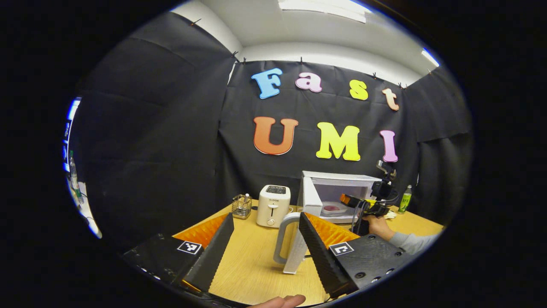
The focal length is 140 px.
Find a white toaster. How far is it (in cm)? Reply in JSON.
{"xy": [274, 198], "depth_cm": 45.3}
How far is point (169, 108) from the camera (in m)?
0.538
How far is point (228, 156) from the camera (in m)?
0.917
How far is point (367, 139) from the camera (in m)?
0.852
